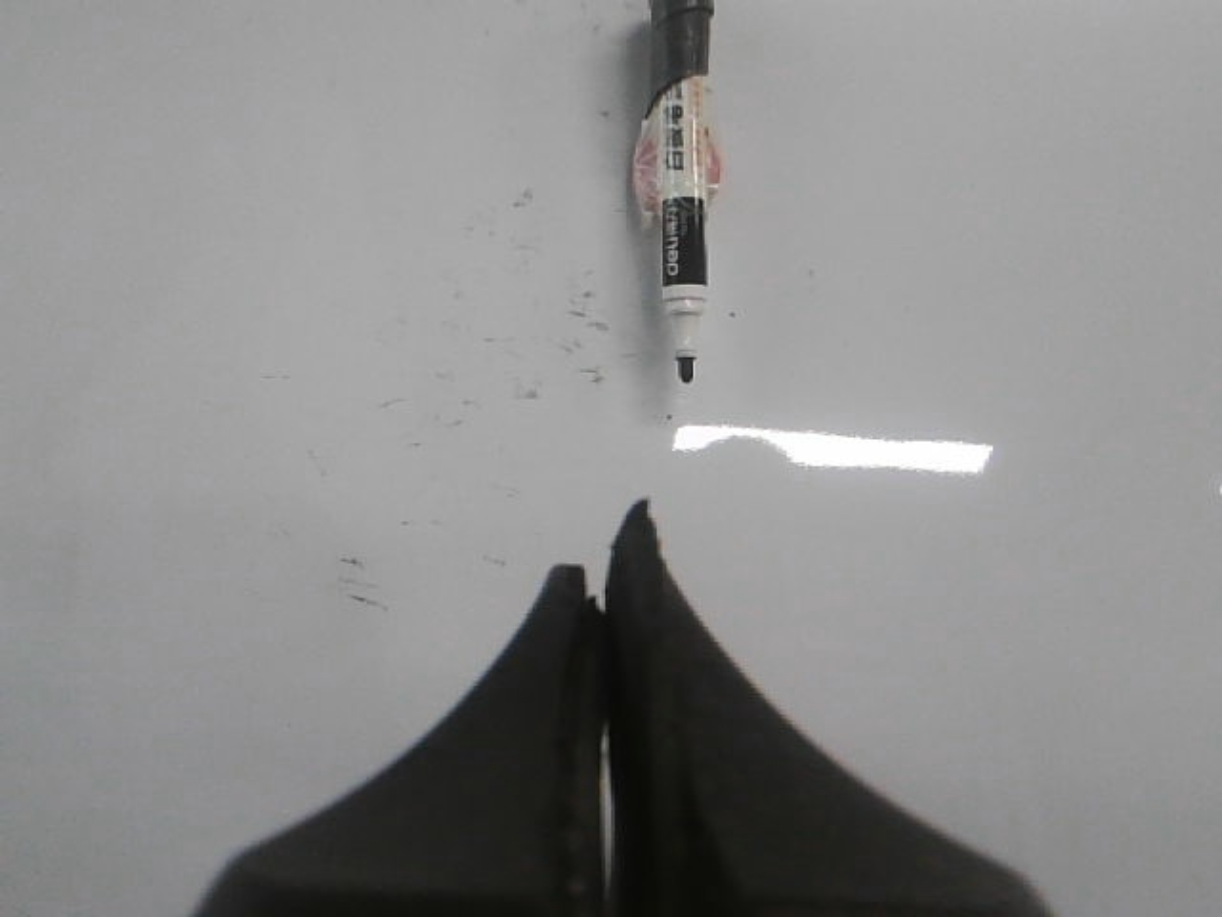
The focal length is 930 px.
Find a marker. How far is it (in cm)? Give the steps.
Position in the image: (676, 163)
Endpoints: (636, 191), (711, 191)
Apparent size = 711 − 636 = 75 px
Real size ≈ 2.5 cm
Distance from the camera = focal length × real size ÷ apparent size = 930 × 2.5 ÷ 75 = 31.0 cm
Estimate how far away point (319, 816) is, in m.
0.065
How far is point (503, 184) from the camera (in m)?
0.324
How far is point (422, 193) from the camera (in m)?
0.323
